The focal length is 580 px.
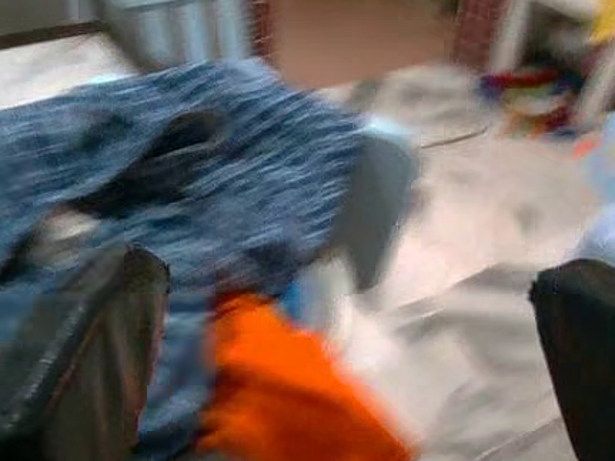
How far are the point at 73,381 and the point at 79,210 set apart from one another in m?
0.351

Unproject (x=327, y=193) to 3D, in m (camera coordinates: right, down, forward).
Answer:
(0.016, -0.031, 0.499)

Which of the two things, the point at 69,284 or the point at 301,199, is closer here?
the point at 69,284

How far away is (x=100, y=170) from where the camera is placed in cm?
41.1

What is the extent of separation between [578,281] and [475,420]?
1038 mm

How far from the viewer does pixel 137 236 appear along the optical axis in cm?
40.0

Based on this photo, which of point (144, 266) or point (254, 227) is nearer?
point (144, 266)

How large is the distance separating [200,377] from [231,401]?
0.026m

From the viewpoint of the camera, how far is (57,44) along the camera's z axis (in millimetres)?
1162

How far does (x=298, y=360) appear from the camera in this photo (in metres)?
0.350

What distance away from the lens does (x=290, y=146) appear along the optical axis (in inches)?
20.91

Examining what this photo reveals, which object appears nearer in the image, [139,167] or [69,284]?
[69,284]

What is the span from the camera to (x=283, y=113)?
0.544m

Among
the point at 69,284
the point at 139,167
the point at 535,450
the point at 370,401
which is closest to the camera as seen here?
the point at 69,284

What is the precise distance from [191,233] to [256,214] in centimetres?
7.6

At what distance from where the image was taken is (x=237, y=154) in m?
0.539

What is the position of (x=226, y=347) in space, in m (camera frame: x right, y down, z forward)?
(-0.050, 0.071, 0.350)

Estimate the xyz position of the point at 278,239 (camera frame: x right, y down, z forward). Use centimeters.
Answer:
(-2.3, 0.7, 45.2)

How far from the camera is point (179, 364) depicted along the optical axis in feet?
1.083

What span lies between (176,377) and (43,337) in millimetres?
274

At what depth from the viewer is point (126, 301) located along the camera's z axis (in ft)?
0.276

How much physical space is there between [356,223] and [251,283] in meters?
0.179

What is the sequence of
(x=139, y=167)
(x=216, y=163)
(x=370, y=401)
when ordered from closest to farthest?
(x=370, y=401) → (x=139, y=167) → (x=216, y=163)
